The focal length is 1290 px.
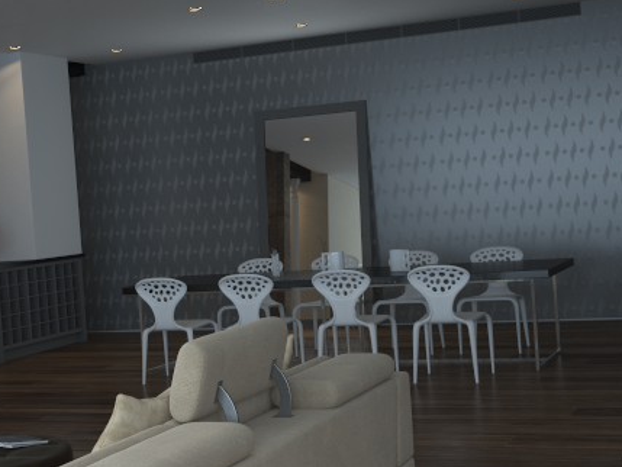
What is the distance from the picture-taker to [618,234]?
12501 mm

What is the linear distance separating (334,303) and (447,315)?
2.65 ft

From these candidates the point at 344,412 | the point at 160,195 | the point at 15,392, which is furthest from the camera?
the point at 160,195

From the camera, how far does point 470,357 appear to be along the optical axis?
10.4 metres

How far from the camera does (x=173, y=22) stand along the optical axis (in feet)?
37.5

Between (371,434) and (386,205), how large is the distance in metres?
8.18

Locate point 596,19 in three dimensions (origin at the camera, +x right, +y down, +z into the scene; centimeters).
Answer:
(263, -199, 1247)

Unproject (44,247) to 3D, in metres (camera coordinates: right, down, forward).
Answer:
(-2.66, 0.14, 12.67)

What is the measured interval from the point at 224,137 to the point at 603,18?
156 inches

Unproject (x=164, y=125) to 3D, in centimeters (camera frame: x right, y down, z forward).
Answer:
(-159, -118, 1397)

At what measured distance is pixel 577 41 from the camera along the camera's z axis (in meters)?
12.5

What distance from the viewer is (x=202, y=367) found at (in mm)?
4061

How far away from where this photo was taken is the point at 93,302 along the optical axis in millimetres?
14374

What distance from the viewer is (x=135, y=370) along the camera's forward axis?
425 inches

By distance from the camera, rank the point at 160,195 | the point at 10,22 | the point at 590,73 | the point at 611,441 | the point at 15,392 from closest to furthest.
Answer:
the point at 611,441
the point at 15,392
the point at 10,22
the point at 590,73
the point at 160,195

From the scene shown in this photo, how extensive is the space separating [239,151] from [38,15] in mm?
3816

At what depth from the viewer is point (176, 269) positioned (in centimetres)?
1401

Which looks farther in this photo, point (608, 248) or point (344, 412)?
point (608, 248)

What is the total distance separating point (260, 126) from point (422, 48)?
1.85m

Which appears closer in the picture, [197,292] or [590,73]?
[197,292]

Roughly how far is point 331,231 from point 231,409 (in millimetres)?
9122

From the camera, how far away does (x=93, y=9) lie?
10.3 m
